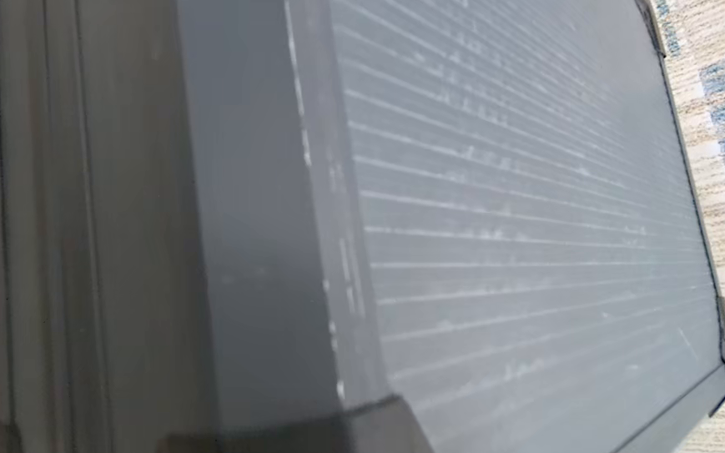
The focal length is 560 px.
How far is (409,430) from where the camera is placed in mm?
75

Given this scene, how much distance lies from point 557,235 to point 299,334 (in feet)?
0.318

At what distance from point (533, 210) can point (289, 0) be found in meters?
0.079

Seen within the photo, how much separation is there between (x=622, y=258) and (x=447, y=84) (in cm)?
10.1

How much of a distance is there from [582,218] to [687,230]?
0.129m

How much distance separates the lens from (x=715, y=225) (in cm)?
50.7

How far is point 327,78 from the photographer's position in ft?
0.285

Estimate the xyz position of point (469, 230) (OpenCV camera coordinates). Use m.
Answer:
(0.019, 0.001, 0.110)

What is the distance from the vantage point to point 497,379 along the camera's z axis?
0.104 meters

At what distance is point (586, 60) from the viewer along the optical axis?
0.203m

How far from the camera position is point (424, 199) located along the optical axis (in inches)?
3.91

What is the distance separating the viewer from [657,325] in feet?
0.651

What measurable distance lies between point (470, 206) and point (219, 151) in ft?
0.183

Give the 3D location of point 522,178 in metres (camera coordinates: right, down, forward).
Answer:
(0.036, -0.010, 0.136)

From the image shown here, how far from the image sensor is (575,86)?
187 millimetres

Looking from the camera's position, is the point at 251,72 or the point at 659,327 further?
the point at 659,327

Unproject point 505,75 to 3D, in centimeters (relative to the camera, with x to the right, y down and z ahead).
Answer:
(3.4, -3.5, 14.3)

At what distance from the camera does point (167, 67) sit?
7.7 centimetres

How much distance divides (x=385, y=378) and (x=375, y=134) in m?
0.037

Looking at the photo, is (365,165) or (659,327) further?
(659,327)
